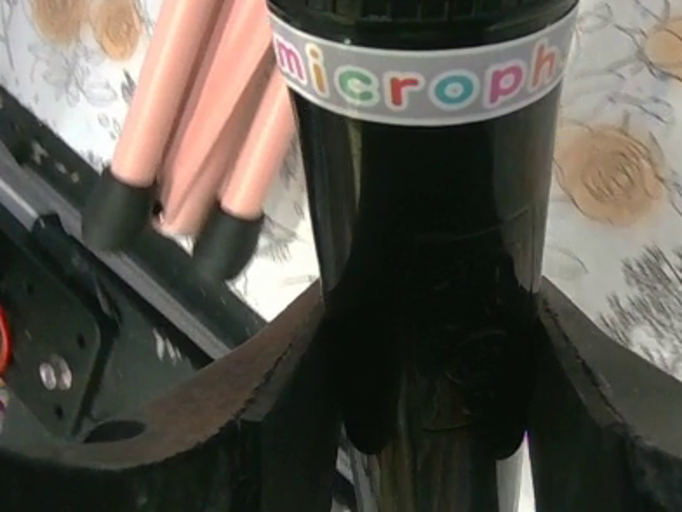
What distance is there between the surface at (x=204, y=197) and the handle @ (x=434, y=227) in millimeters? Answer in a sentence. -> They're about 166 mm apart.
Which sits further from the lens, the surface at (x=204, y=197) or the surface at (x=472, y=239)? Tell me briefly. -> Looks like the surface at (x=204, y=197).
Quick one: depth of the handle @ (x=434, y=227) in millimeters? Answer in a sentence. -> It's 92 mm away.
Estimate the camera's range to the surface at (x=670, y=244). [millimeters] Answer in a sentence. -> The surface at (x=670, y=244) sits about 197 mm away.
what is distance of the surface at (x=33, y=54) to the camera
[millimeters] Answer in a sentence. -> It's roughly 354 mm from the lens.
Could you figure out which of the surface at (x=531, y=202) and the surface at (x=413, y=455) is farther away? Tell me briefly. -> the surface at (x=413, y=455)
Estimate the camera's range to the surface at (x=608, y=82). [millimeters] Tell me briefly. -> Somewhere near 200 mm.
